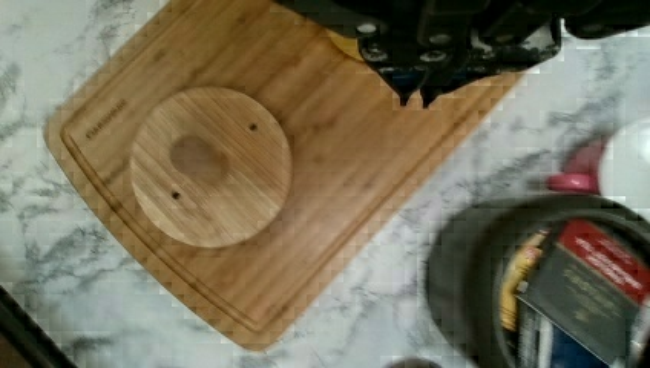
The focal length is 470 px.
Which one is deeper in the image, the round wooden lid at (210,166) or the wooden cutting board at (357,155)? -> The wooden cutting board.
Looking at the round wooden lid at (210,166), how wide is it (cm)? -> 14.1 centimetres.
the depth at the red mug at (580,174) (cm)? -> 43.3 centimetres.
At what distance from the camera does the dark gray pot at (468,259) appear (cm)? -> 34.7 centimetres.
